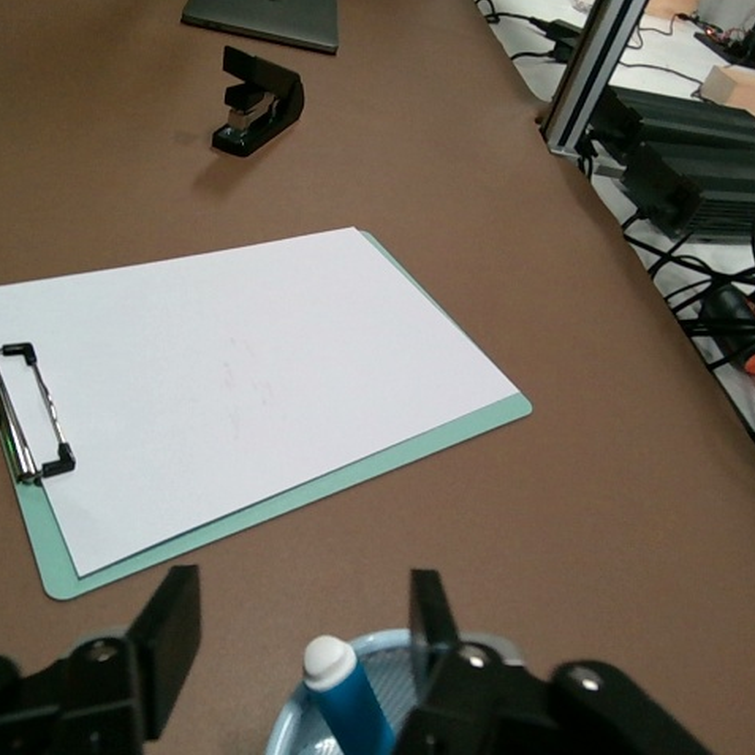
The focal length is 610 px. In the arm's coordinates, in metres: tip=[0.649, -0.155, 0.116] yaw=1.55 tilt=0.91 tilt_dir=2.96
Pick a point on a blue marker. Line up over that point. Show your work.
Blue marker: at (349, 698)
Spot straight below the gripper: (263, 728)
Error right in the image ~ 0.012 m
Error up in the image ~ -0.021 m, after correcting for the viewing angle (in raw pixels, the point is above the landing spot)
Image right, in the arm's axes = (cos(yaw), sin(yaw)) = (cos(1.55), sin(1.55)) = (0.021, 1.000)
Image up, in the arm's axes = (-sin(yaw), cos(yaw)) = (-1.000, 0.021)
Move = error right * image right + error up * image up = 0.012 * (0.021, 1.000) + (-0.021) * (-1.000, 0.021) = (0.021, 0.012) m
Goal = tip + move = (0.649, -0.155) + (0.021, 0.012) = (0.670, -0.143) m
Distance to move = sqrt(0.021**2 + 0.012**2) = 0.024 m
Lined up already (within 0.02 m)? 0.024 >= 0.02, so no
